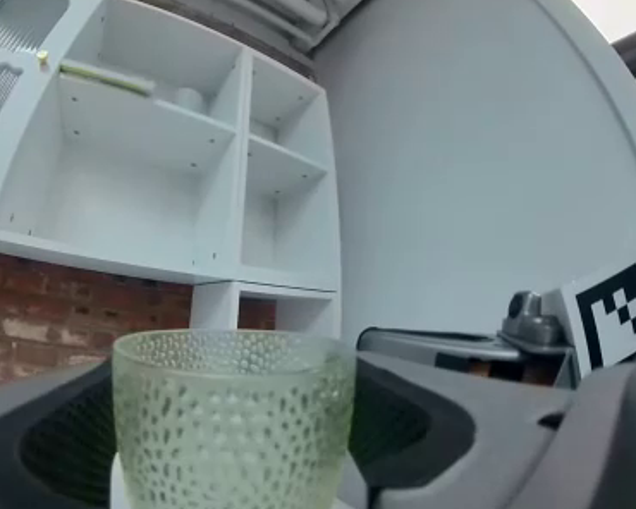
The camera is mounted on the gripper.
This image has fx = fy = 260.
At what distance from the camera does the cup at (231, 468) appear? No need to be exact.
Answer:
~6 centimeters
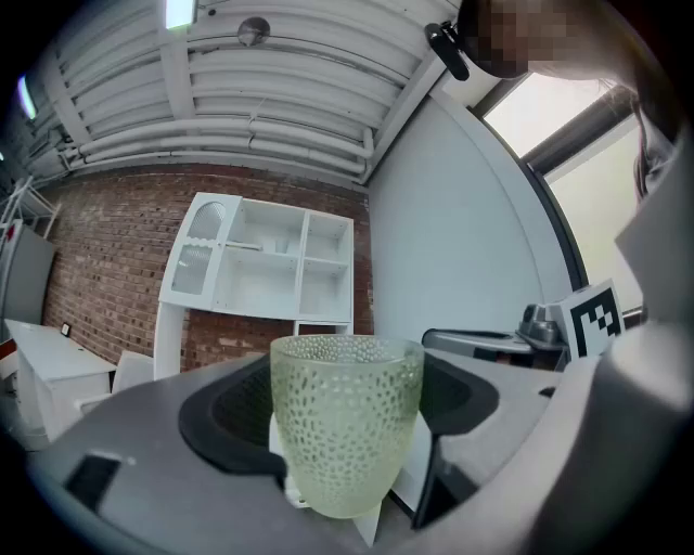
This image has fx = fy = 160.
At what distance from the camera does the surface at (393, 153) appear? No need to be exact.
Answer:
~128 centimeters
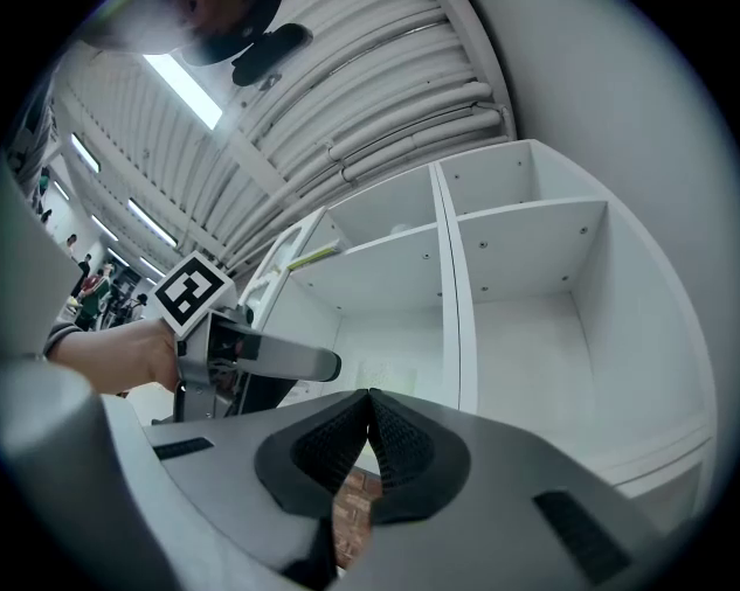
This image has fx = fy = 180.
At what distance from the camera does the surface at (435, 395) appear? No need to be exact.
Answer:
~34 centimeters
